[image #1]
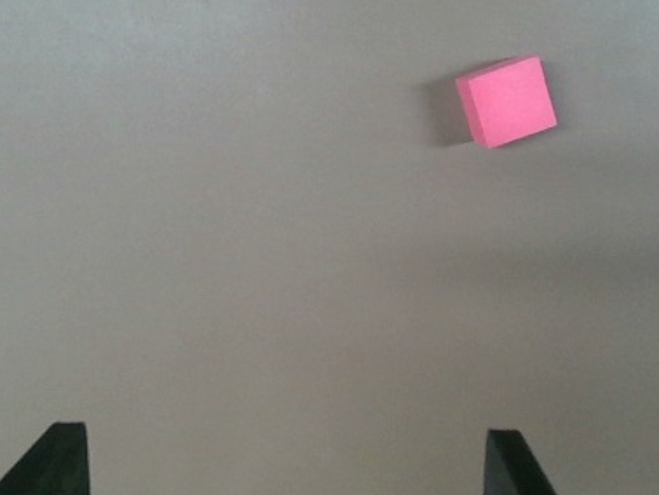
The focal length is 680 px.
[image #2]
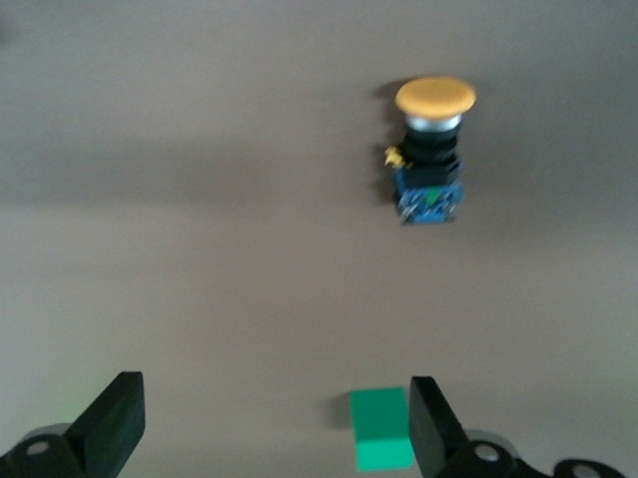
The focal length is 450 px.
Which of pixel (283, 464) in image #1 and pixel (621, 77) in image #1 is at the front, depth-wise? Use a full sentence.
In the depth comparison of pixel (283, 464) in image #1 and pixel (621, 77) in image #1, the closer one is pixel (621, 77) in image #1.

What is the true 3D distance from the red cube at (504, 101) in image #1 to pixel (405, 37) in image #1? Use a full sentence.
The red cube at (504, 101) in image #1 and pixel (405, 37) in image #1 are 11.0 centimetres apart.

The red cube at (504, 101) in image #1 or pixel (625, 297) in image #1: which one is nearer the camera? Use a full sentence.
Between pixel (625, 297) in image #1 and the red cube at (504, 101) in image #1, the nearer to the camera turns out to be the red cube at (504, 101) in image #1.

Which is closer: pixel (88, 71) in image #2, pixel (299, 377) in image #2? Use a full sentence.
Out of pixel (88, 71) in image #2 and pixel (299, 377) in image #2, closest to the camera is pixel (88, 71) in image #2.

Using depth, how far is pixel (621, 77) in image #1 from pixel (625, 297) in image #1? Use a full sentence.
Pixel (621, 77) in image #1 and pixel (625, 297) in image #1 are 20.7 centimetres apart.

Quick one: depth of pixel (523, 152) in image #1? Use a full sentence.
The z-distance from the camera to pixel (523, 152) in image #1 is 61.2 centimetres.

